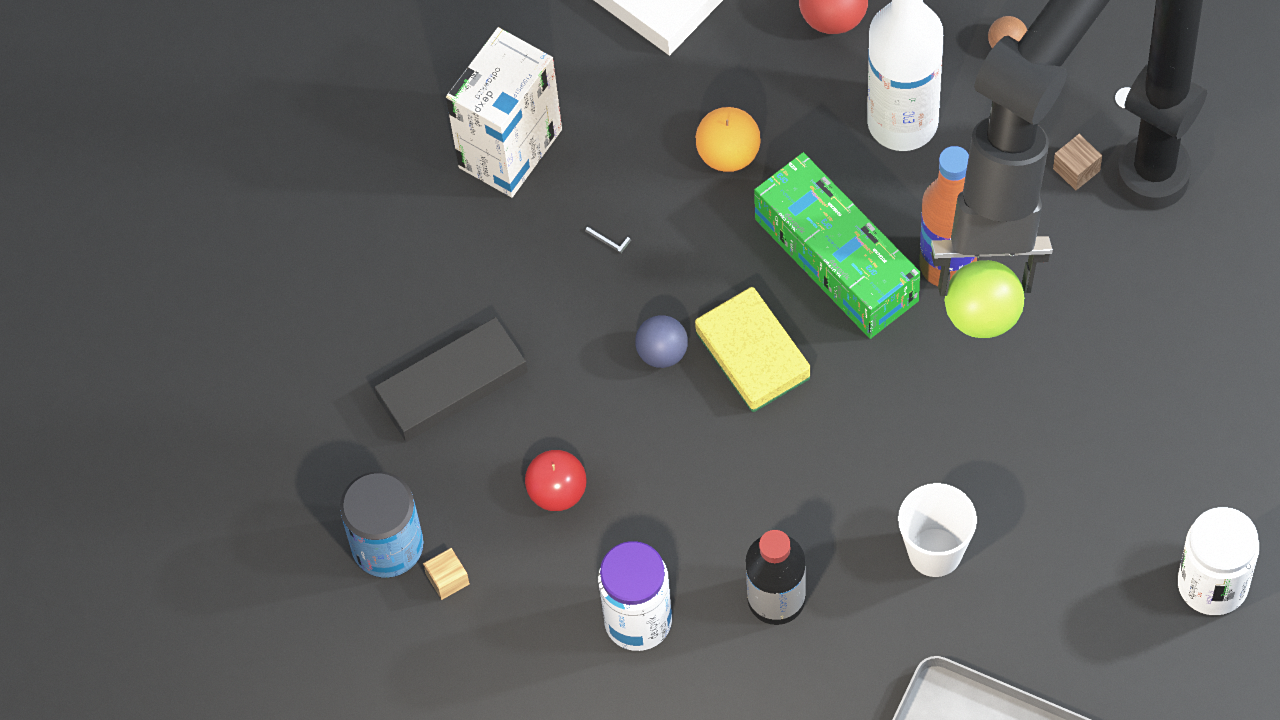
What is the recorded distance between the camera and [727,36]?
4226mm

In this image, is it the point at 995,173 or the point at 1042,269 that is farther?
the point at 1042,269

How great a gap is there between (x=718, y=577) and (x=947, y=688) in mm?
259

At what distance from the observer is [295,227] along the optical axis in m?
4.150

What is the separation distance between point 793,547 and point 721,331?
0.984 feet

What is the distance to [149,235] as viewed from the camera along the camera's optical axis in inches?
163.52

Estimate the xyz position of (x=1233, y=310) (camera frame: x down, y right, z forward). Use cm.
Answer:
(-5.2, 61.8, 406.2)

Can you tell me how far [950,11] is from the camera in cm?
422.7

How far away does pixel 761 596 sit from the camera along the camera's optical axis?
152.58 inches

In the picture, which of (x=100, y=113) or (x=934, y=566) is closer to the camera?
(x=934, y=566)

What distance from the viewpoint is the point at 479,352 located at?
4047 millimetres

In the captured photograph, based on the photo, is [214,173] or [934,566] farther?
[214,173]

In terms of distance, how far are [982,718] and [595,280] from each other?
62.9cm

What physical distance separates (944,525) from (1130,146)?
46.9cm

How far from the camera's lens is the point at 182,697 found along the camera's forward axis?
3.931m

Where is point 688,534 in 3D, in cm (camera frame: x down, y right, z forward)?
(17.8, 4.9, 398.2)

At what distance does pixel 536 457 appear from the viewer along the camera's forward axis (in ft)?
13.051
